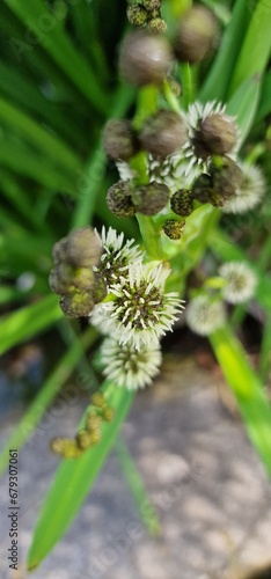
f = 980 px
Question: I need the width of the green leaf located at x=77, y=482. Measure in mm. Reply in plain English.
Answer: 10 millimetres or so.

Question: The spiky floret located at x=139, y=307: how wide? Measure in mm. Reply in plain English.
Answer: About 19 millimetres, judging by the image.

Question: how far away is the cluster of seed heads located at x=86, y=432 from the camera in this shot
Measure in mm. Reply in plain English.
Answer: I'd say 266 millimetres.

